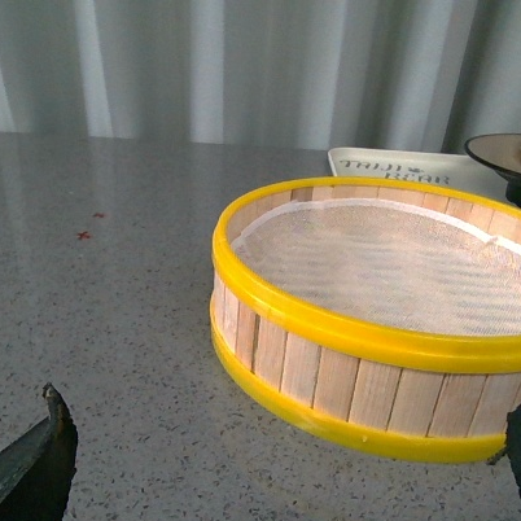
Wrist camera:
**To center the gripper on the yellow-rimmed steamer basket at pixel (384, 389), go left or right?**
Easy: right.

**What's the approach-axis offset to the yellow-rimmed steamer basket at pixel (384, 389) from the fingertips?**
That'd be 9.8cm.

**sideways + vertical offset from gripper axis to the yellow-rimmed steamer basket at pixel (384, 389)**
Move the gripper 5.2cm right and 6.6cm down.

